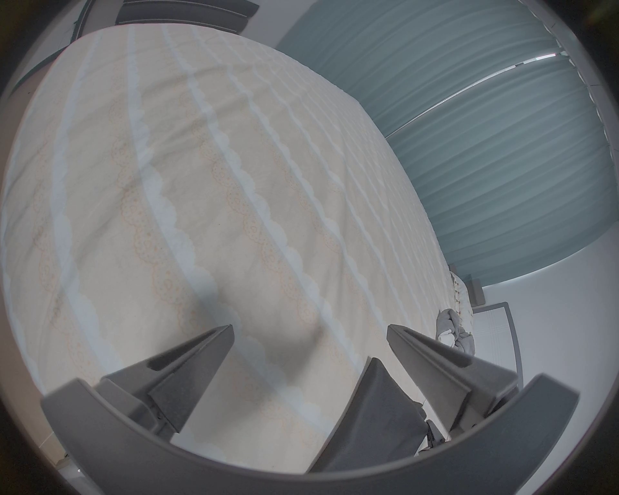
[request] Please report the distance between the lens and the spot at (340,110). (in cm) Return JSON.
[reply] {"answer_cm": 45.7}
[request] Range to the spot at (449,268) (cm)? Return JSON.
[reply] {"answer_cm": 132.4}
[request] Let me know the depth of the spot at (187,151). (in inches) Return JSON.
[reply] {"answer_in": 4.4}
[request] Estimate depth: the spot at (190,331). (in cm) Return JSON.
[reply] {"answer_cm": 8.3}
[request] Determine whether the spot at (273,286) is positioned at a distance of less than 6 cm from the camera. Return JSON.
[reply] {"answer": false}
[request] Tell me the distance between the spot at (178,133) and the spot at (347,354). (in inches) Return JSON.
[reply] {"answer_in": 10.8}
